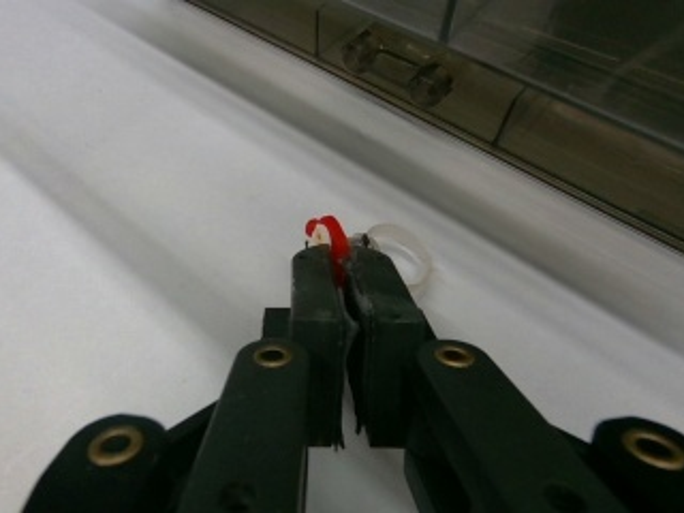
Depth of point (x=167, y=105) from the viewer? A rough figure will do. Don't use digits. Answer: six inches
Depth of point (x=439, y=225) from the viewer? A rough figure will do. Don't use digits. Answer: five inches
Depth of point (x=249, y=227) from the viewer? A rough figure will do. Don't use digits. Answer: five inches
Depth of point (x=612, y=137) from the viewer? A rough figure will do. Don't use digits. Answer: five inches
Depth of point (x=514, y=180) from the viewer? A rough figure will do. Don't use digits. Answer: six inches
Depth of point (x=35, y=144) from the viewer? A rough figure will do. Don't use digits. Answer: six inches
